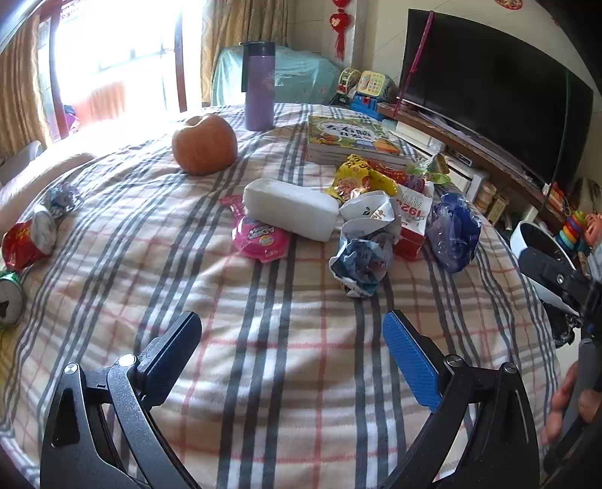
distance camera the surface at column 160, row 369 About 67 millimetres.
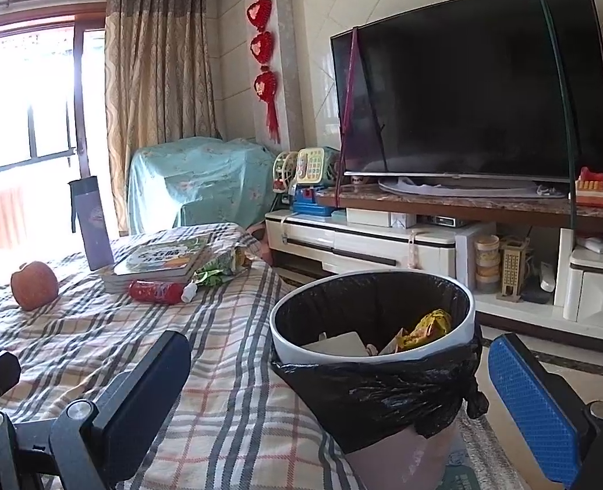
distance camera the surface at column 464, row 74 About 1115 millimetres.
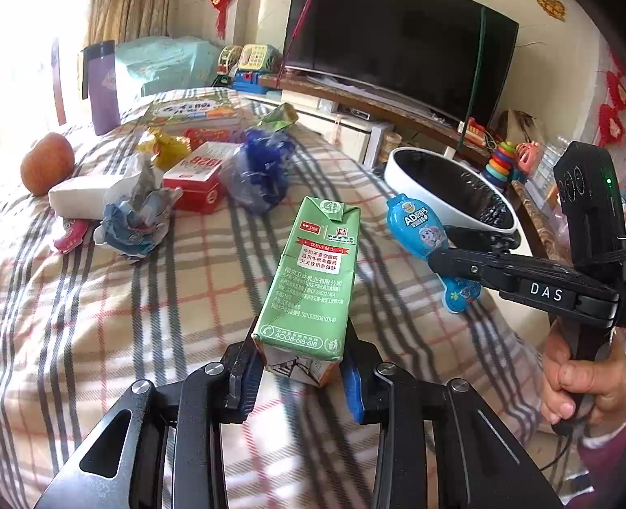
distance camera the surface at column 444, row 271 About 167 millimetres.
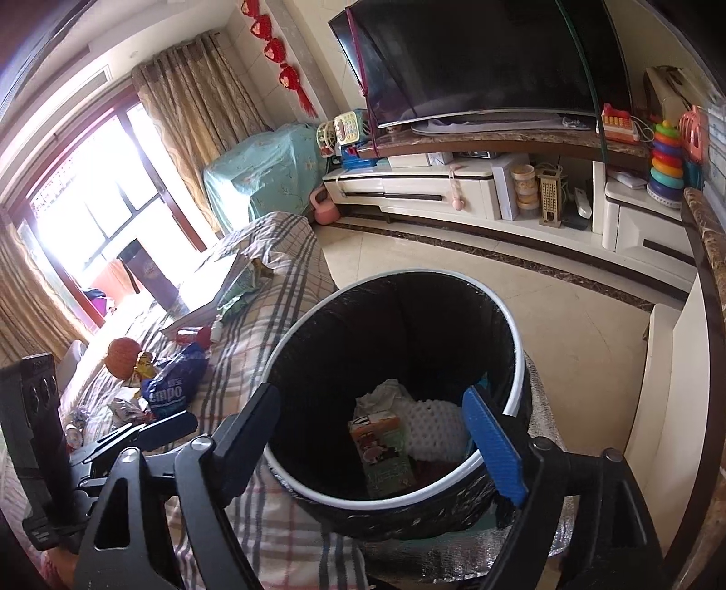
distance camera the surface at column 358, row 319 About 280 millimetres.
